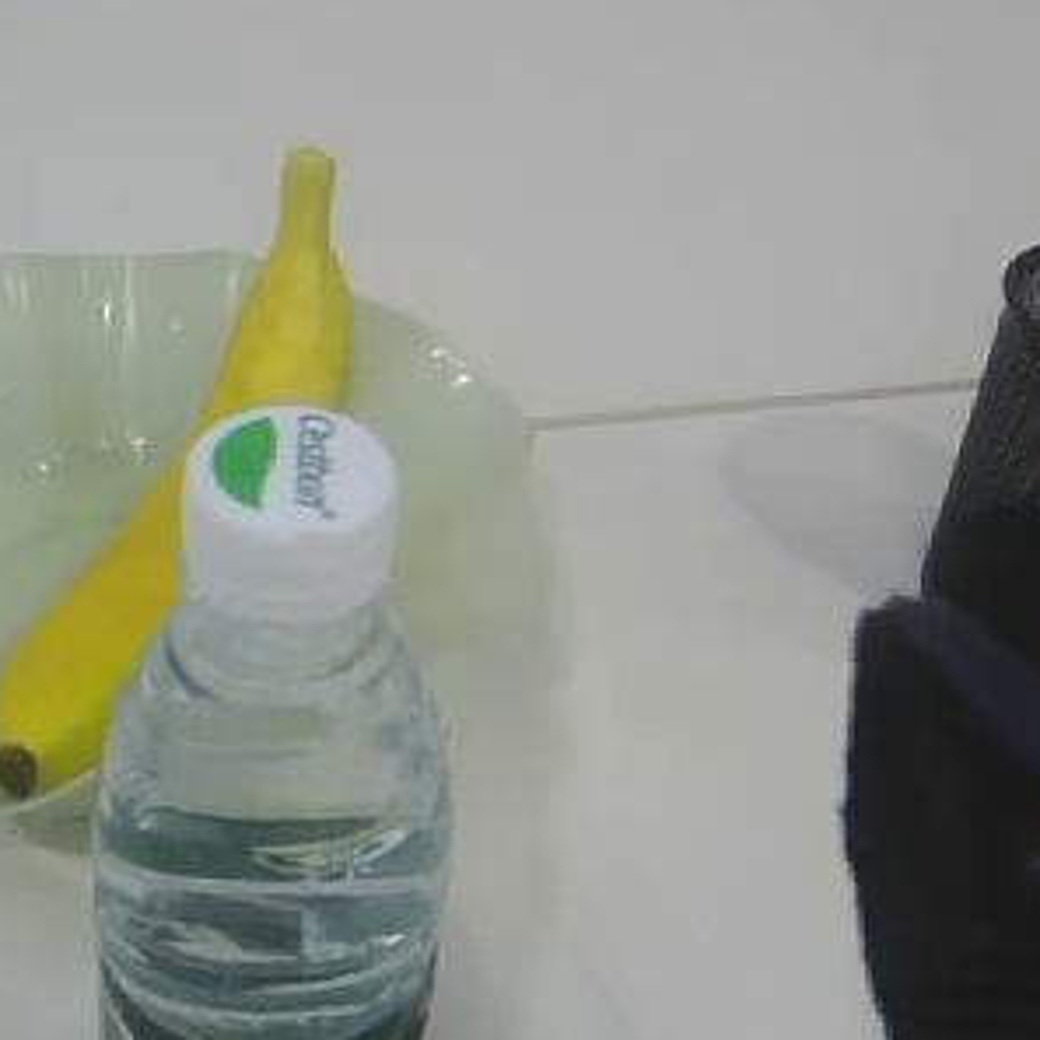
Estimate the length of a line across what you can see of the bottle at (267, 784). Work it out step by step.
Physical size ~ 5.5 cm
Edges: (103, 784), (446, 784)
Size in pixels = 446 - 103 = 343 px
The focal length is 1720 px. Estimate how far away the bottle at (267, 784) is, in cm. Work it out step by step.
Depth = focal length * physical size / size in pixels = 1720 * 5.5 / 343 = 27.6 cm
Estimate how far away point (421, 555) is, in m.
0.494
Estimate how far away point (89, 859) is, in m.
0.406
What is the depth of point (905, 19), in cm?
88.6
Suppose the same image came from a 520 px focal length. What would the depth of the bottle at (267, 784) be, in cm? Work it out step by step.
Depth = focal length * physical size / size in pixels = 520 * 5.5 / 343 = 8.3 cm
